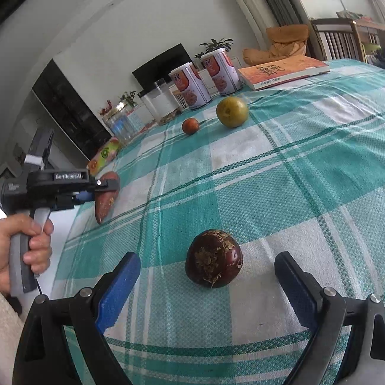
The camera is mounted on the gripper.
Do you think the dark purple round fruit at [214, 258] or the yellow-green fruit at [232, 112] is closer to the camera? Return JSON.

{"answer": "dark purple round fruit"}

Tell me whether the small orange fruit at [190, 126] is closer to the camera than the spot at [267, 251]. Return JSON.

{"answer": false}

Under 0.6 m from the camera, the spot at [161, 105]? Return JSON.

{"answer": true}

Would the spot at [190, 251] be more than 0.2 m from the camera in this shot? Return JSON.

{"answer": false}

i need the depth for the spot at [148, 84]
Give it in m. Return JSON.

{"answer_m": 2.420}

